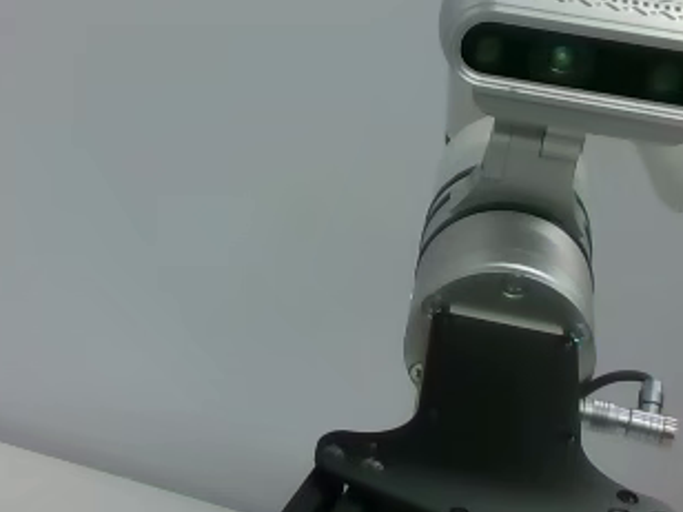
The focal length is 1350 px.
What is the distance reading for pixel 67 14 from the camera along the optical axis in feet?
2.950

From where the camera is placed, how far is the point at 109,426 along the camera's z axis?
939mm

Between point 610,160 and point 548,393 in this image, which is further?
point 610,160

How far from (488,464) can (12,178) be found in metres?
0.632

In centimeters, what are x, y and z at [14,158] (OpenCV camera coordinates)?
(-22.7, -6.8, 92.3)

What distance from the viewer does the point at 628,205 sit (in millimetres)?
868

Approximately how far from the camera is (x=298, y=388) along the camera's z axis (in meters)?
0.917

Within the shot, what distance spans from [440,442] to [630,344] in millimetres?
533

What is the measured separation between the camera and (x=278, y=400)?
92.0 centimetres

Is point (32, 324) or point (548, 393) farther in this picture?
point (32, 324)

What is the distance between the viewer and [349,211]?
89.7 cm

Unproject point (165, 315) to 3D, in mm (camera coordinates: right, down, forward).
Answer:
(-121, 42, 924)

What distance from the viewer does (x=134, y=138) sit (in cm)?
90.9

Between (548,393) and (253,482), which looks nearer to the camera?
(548,393)

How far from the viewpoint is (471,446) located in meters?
0.366

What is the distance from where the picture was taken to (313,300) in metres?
0.908

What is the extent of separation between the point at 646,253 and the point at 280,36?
27.0cm

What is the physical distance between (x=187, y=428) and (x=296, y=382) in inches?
3.32

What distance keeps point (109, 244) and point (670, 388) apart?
14.90 inches

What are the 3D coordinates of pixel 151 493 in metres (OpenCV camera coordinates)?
(-0.128, 0.160, 0.906)

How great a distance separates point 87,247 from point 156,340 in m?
0.081
